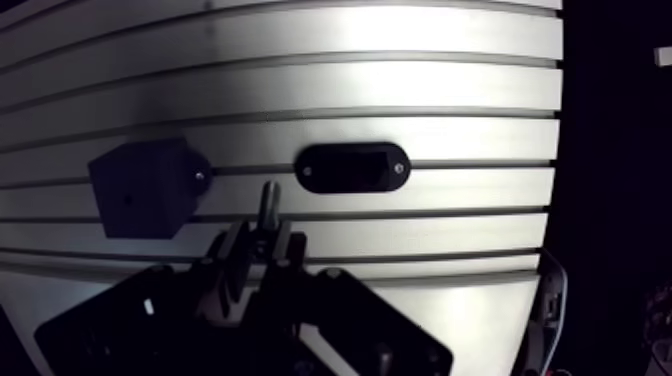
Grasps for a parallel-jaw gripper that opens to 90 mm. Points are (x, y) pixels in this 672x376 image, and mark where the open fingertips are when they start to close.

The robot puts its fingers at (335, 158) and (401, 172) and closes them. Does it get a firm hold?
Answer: No

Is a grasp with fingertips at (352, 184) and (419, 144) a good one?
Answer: No

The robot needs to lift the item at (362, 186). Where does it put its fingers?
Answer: [[359, 128], [364, 200]]

